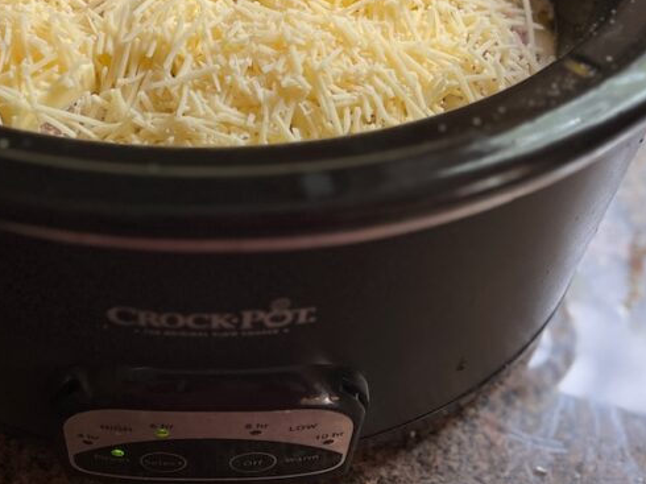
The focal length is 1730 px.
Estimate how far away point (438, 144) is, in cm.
52.5
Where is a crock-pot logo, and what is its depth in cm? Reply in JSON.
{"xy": [214, 321], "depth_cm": 55.4}
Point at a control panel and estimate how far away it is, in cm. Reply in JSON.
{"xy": [214, 427], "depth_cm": 58.7}
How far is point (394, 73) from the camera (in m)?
0.618
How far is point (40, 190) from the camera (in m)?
0.517
